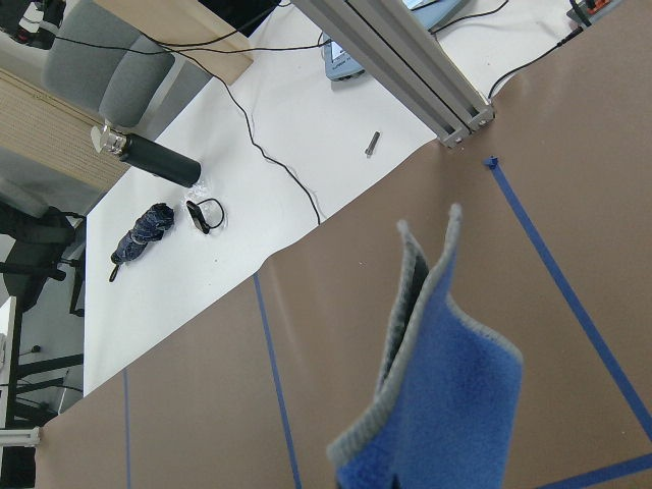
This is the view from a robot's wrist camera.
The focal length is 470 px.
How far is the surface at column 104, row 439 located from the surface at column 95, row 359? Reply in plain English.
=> Around 377 millimetres.
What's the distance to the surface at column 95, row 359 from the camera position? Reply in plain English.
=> The depth is 1254 millimetres.
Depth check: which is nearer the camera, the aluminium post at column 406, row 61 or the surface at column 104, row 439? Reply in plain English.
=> That's the aluminium post at column 406, row 61.
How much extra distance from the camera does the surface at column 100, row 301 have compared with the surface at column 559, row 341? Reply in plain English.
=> Approximately 872 millimetres.
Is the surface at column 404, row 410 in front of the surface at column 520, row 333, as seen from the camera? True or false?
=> true
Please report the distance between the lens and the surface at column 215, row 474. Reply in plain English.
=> I'd say 708 millimetres.
